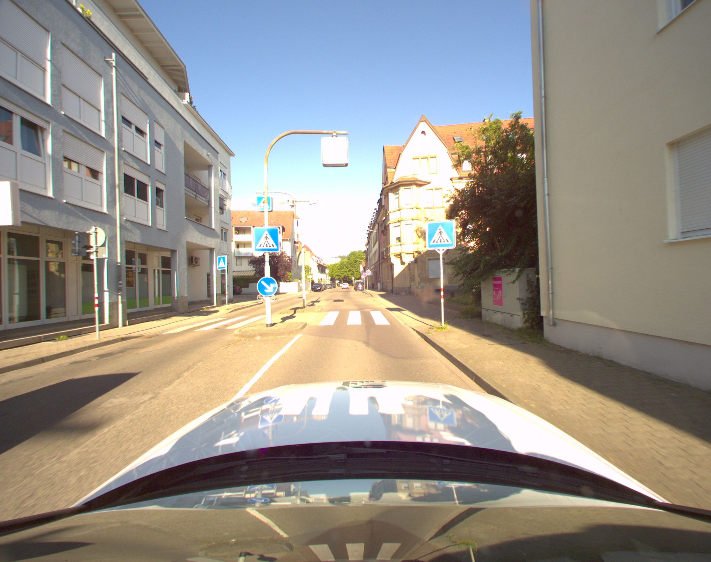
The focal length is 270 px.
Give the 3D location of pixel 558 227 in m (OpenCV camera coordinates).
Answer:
(4.01, -1.05, 5.40)

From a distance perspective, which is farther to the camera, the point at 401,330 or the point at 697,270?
the point at 401,330

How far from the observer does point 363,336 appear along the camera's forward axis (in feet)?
24.2

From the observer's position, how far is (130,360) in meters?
5.97

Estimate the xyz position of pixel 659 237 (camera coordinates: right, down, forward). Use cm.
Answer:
(408, -56, 363)

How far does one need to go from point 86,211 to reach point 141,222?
261 centimetres

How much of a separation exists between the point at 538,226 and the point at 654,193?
2226 mm

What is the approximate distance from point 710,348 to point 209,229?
20332 millimetres

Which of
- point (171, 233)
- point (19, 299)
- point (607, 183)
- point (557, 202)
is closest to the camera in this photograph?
point (607, 183)

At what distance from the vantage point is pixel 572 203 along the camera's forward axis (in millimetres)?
5014

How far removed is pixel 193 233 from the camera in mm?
15558

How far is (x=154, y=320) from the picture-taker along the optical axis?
39.2ft

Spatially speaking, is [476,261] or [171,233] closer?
[476,261]

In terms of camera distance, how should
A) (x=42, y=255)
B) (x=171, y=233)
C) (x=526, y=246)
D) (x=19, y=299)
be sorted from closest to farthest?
(x=526, y=246) → (x=19, y=299) → (x=42, y=255) → (x=171, y=233)

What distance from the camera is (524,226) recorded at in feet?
26.0

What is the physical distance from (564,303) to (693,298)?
202cm

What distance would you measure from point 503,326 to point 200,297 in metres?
19.3

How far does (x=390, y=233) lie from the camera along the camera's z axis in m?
26.7

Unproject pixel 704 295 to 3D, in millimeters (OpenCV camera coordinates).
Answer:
(4120, 190, 3189)

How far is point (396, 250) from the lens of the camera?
26.3 m

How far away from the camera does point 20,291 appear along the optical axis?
28.9 ft

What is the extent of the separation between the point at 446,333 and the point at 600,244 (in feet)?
12.1
